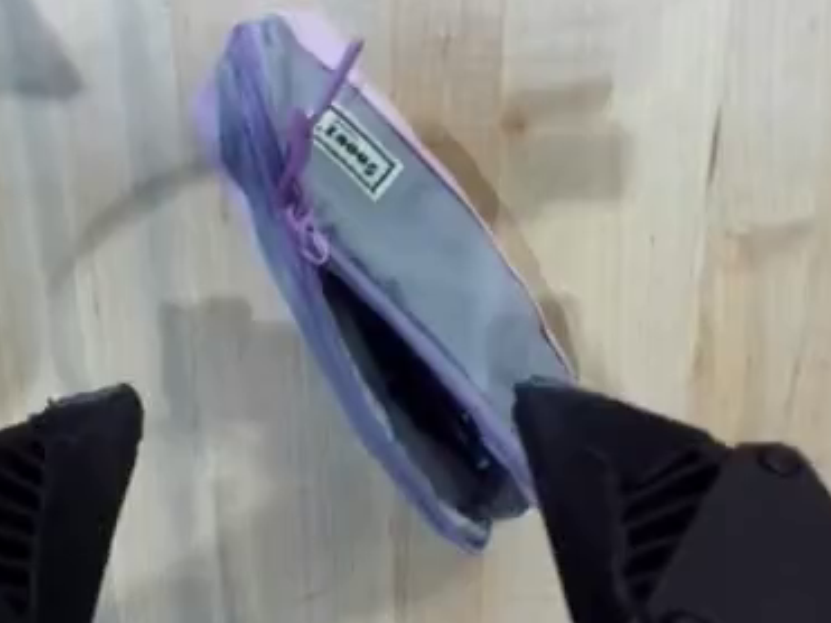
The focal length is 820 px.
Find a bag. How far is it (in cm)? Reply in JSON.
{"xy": [406, 294], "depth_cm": 27.8}
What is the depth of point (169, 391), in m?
0.39
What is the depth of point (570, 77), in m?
0.34
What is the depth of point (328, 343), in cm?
29.0
